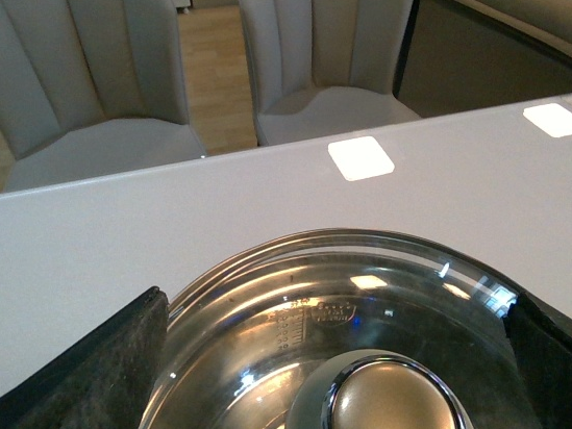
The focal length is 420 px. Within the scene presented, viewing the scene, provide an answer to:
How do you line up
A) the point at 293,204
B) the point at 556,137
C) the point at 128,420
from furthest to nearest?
1. the point at 556,137
2. the point at 293,204
3. the point at 128,420

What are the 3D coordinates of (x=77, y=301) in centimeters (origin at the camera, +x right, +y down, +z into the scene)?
(-20.0, 8.4, 40.3)

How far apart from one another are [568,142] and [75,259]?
679 millimetres

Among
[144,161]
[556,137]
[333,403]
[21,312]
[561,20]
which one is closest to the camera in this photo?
[333,403]

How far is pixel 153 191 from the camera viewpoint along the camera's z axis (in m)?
0.512

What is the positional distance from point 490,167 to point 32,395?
592mm

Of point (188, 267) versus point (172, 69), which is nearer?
point (188, 267)

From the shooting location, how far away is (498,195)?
1.690ft

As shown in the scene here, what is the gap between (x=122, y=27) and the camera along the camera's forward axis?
1.042 m

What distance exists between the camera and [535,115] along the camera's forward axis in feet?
2.155

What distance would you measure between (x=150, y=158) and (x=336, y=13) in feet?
2.178

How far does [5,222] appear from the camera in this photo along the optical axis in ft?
1.554

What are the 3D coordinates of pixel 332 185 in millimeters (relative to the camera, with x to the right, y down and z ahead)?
(59, -36, 523)

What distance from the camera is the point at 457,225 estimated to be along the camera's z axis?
1.567ft

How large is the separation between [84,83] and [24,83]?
0.469ft

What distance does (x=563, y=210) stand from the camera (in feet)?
1.629

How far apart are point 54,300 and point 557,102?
0.786 metres

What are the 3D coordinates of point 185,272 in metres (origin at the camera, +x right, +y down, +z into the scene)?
(-0.102, 0.059, 0.427)

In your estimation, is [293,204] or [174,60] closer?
[293,204]

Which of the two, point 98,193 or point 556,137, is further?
point 556,137

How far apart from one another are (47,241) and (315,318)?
34.6 cm

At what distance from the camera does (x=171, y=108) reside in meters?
1.137

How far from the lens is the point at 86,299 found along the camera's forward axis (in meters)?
0.404
